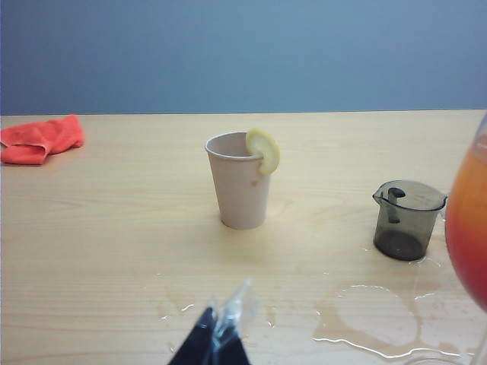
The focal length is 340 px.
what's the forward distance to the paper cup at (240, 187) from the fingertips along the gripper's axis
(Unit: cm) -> About 25 centimetres along the axis.
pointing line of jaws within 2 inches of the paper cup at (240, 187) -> nope
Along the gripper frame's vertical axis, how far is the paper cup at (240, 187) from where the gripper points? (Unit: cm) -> You'd move 10 centimetres down.
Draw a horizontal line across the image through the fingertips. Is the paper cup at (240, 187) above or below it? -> In the image, the paper cup at (240, 187) is above the fingertips.
